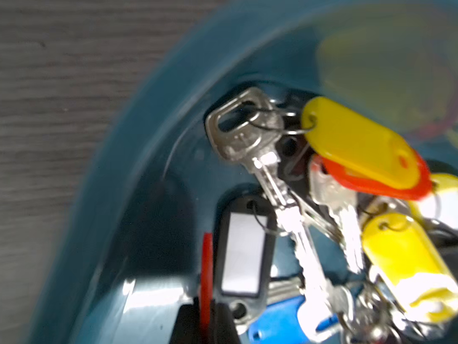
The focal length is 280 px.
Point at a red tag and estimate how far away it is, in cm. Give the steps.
Location: (206, 264)
Endpoints: (203, 340), (209, 233)
Size in pixels = sqrt((209 - 203)**2 + (340 - 233)**2) = 107 px
True size ~ 3.3 cm
Depth = focal length * true size / size in pixels = 280 * 3.3 / 107 = 8.6 cm
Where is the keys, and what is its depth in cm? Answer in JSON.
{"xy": [290, 220], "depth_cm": 10.7}
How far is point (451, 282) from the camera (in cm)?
10.1
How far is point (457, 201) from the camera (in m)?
0.106
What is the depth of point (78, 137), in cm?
9.5
